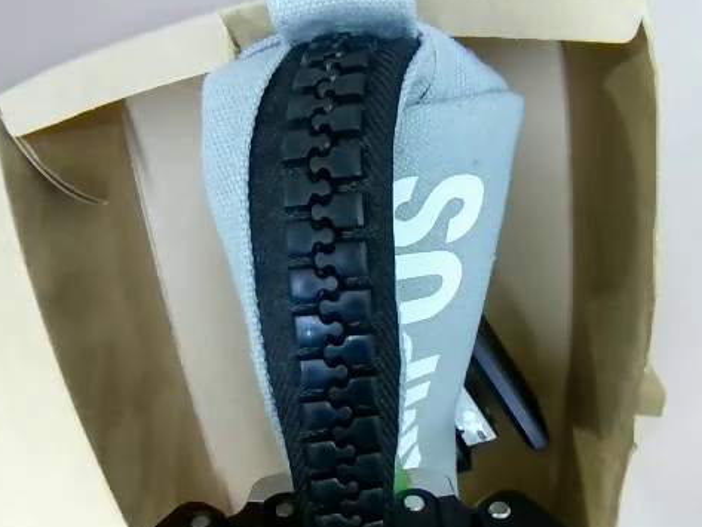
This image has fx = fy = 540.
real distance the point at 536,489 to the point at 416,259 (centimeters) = 21.5
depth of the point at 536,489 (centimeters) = 26.1
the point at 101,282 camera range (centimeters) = 18.1
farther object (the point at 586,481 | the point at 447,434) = point at 586,481
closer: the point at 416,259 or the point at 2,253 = point at 416,259
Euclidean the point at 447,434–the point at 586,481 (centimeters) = 12.0
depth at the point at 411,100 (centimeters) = 9.8
